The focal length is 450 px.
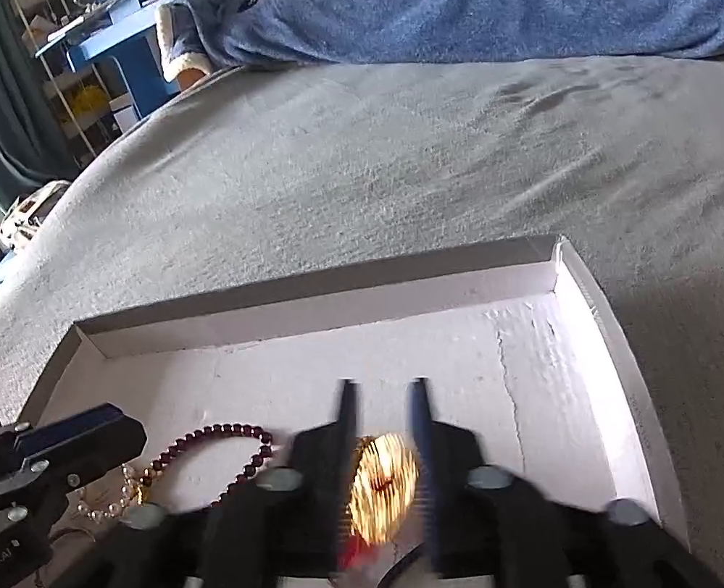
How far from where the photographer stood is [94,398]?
0.784ft

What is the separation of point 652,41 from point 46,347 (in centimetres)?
86.9

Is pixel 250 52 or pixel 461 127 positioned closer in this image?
pixel 461 127

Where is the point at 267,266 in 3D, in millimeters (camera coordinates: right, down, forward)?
(-65, -19, 306)

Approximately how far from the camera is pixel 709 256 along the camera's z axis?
0.203 metres

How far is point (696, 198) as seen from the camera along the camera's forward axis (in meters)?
0.244

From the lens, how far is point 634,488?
11.7 cm

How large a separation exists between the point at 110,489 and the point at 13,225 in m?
1.595

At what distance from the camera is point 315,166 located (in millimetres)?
404

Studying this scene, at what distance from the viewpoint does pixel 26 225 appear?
1.224m

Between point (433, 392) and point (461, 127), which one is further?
point (461, 127)

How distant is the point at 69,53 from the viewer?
1.183 metres

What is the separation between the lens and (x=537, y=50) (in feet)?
1.994

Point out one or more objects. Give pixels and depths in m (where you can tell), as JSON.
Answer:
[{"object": "red-and-gold earring", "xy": [382, 489]}, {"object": "shallow white cardboard tray", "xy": [617, 363], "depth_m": 0.138}]

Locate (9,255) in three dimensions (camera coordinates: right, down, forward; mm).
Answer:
(-1477, -151, 1429)

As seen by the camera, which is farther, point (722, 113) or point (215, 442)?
point (722, 113)

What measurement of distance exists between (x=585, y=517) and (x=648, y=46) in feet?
2.448

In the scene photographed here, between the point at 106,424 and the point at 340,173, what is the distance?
0.291 metres
